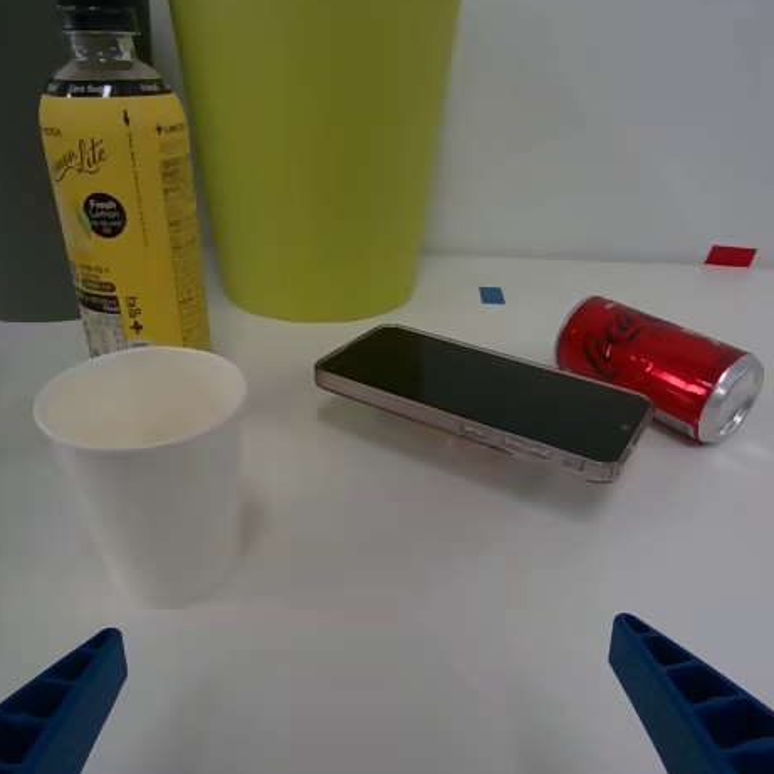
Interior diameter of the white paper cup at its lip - 65 mm
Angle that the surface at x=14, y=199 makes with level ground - 86°
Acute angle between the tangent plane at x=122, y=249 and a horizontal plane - 90°
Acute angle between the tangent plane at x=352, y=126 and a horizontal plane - 83°
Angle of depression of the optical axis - 29°
